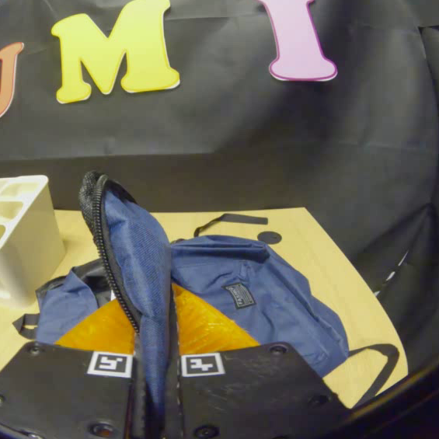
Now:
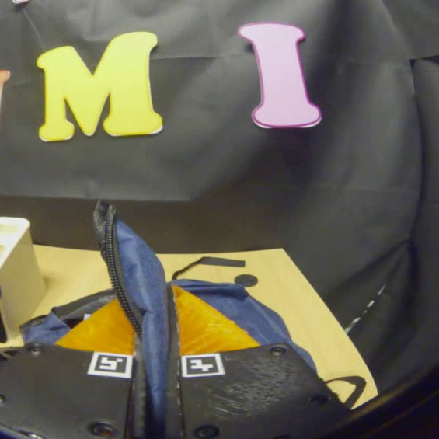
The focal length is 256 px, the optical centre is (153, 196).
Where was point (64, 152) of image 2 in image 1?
[82, 113]
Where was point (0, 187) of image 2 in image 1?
[17, 153]
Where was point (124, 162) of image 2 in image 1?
[144, 118]
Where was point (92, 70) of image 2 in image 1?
[106, 33]
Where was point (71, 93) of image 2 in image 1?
[87, 56]
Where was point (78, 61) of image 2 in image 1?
[92, 26]
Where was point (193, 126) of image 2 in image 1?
[211, 79]
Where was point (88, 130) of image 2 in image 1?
[106, 89]
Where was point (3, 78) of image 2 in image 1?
[17, 50]
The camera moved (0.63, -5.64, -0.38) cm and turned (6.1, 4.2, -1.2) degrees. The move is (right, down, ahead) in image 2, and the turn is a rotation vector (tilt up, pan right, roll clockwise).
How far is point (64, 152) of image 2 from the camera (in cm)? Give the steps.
Same point in image 1: (82, 113)
Lens distortion: too large to triangulate
Depth by eye ≈ 63.7 cm
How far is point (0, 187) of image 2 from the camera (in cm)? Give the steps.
Same point in image 1: (17, 153)
Lens distortion: too large to triangulate
Depth by eye ≈ 70.3 cm
